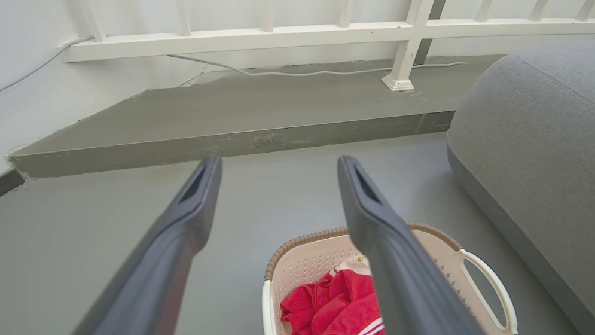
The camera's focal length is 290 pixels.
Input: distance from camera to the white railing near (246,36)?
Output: ~660 millimeters.
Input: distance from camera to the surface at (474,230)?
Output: ~631 millimeters.
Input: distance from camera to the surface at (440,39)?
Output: ~1033 millimeters.
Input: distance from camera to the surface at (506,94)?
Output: ~510 millimeters.
